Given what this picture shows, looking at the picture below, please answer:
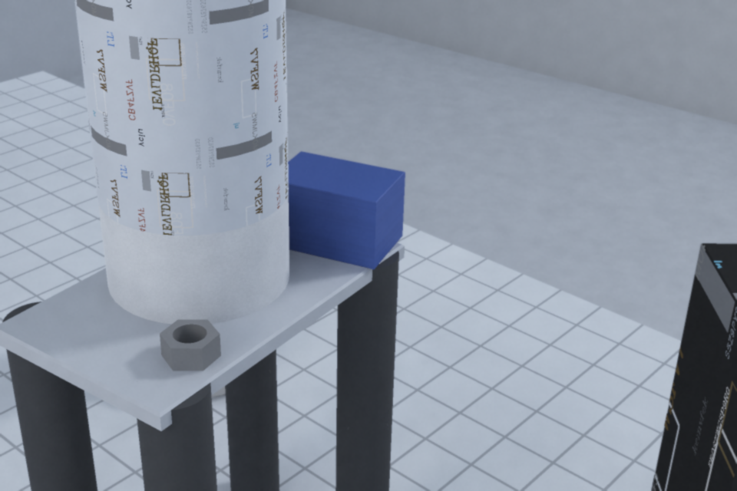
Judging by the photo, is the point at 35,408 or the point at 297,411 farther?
the point at 297,411

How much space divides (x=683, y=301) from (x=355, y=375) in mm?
1886

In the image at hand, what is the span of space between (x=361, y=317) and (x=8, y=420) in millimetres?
288

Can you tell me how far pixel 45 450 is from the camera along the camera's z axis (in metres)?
0.428

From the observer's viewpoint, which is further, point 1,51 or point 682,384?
point 1,51

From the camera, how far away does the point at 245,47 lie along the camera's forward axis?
1.200 feet

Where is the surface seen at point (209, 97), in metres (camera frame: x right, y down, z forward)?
(-0.056, -0.052, 0.367)

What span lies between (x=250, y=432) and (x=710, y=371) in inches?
9.20

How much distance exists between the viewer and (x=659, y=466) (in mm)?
554

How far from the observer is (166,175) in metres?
0.379

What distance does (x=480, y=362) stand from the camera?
2.315 ft

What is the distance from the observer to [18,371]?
1.347 feet

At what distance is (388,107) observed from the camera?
318.8cm

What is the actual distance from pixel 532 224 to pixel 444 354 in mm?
1858

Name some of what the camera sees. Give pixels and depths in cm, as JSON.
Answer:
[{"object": "block", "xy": [344, 209], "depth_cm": 44.3}]

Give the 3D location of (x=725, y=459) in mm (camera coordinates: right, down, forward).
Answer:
(156, 94, 458)

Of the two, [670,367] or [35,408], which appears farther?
[670,367]

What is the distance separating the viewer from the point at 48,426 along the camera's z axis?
1.383 ft
